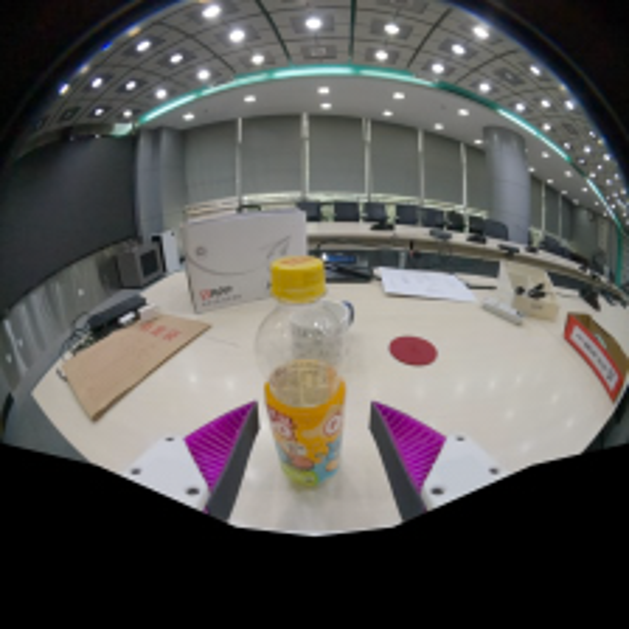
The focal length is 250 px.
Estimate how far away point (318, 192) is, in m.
4.732
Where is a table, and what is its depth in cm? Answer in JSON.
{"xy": [478, 400], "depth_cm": 28.3}
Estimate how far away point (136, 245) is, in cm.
340.3
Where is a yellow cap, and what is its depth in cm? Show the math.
Position in the image: (299, 282)
Edges: (270, 279), (324, 279)
Apparent span = 324 - 270 = 54 px
Physical span ≈ 2.8 cm
Depth = focal length · physical span / apparent span = 250 · 2.8 / 54 = 13.0 cm
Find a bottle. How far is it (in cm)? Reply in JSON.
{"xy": [304, 374], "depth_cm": 13.5}
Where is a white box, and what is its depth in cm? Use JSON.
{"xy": [240, 256], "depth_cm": 56.0}
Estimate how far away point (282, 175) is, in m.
4.483
